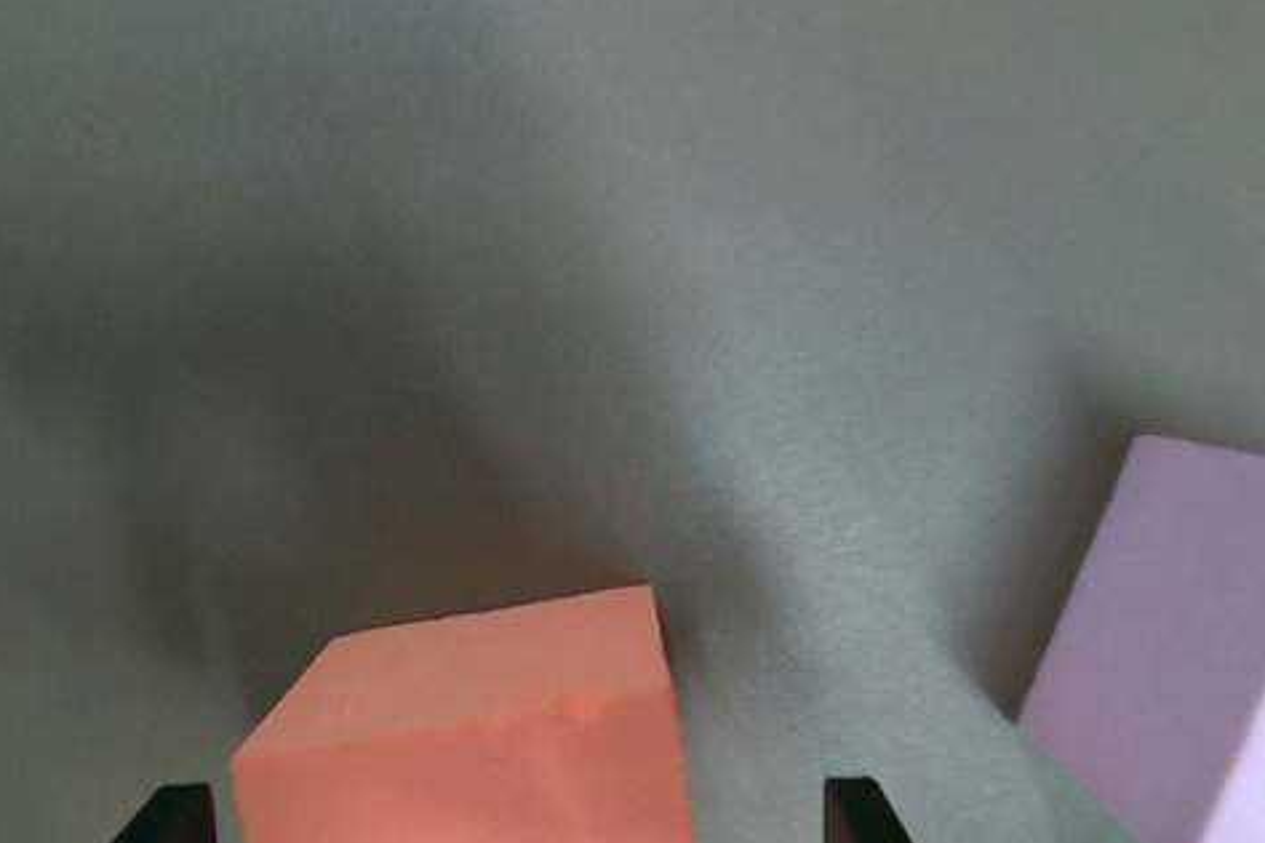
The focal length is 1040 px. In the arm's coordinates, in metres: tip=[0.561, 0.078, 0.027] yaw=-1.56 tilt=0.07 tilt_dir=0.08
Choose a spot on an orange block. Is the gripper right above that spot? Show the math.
Orange block: at (463, 790)
Going straight down, the gripper lands at: (522, 796)
Gap right in the image ≈ -0.005 m
Gap up in the image ≈ 0.013 m
Image right, in the arm's axes = (cos(yaw), sin(yaw)) = (cos(-1.56), sin(-1.56)) = (0.011, -1.000)
Image up, in the arm's axes = (-sin(yaw), cos(yaw)) = (1.000, 0.011)
Move = gap right * image right + gap up * image up = -0.005 * (0.011, -1.000) + 0.013 * (1.000, 0.011) = (0.013, 0.005) m
New position = tip + move = (0.561, 0.078) + (0.013, 0.005) = (0.574, 0.083) m
Distance to move = sqrt(0.013^2 + 0.005^2) = 0.014 m
Lined up (within 0.02 m)? 0.014 < 0.02, so yes
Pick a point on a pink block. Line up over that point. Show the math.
Pink block: at (1239, 670)
Going straight down, the gripper lands at: (522, 796)
Gap right in the image ≈ 0.105 m
Gap up in the image ≈ 0.023 m
Image right, in the arm's axes = (cos(yaw), sin(yaw)) = (cos(-1.56), sin(-1.56)) = (0.011, -1.000)
Image up, in the arm's axes = (-sin(yaw), cos(yaw)) = (1.000, 0.011)
Move = gap right * image right + gap up * image up = 0.105 * (0.011, -1.000) + 0.023 * (1.000, 0.011) = (0.024, -0.105) m
New position = tip + move = (0.561, 0.078) + (0.024, -0.105) = (0.585, -0.027) m
Distance to move = sqrt(0.024^2 + (-0.105)^2) = 0.108 m
Lined up before the move (within 0.02 m)? 0.108 >= 0.02, so no
